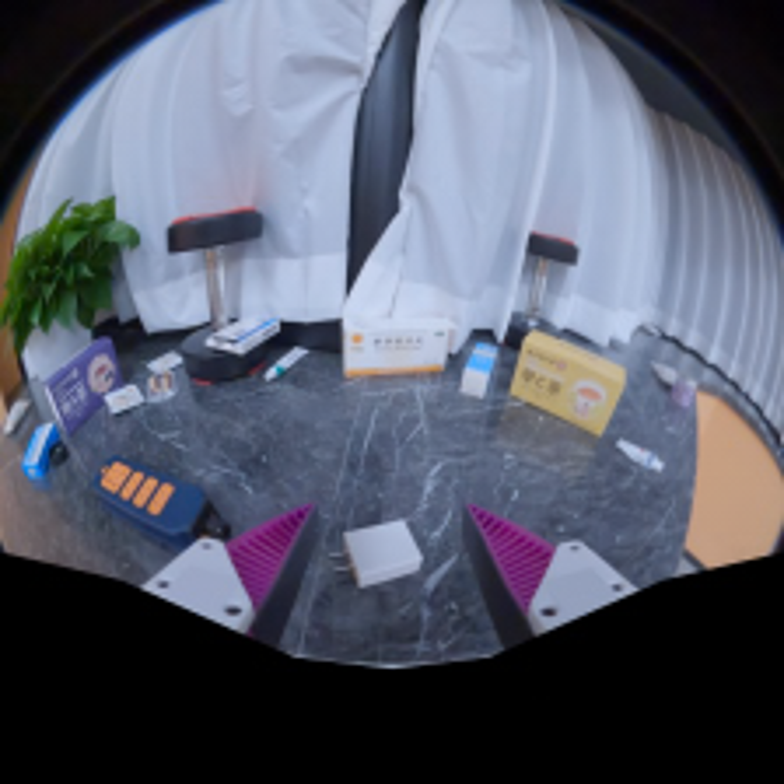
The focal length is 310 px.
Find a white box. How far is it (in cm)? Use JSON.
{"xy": [386, 348], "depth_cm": 47.9}
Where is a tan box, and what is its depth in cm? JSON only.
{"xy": [575, 386], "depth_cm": 39.7}
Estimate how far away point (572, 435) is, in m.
0.39
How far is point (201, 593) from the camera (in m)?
0.06
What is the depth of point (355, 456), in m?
0.34
